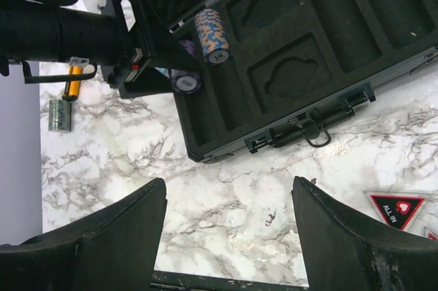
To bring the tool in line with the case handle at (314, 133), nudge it right.
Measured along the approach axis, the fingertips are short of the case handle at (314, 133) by 15.7 cm.
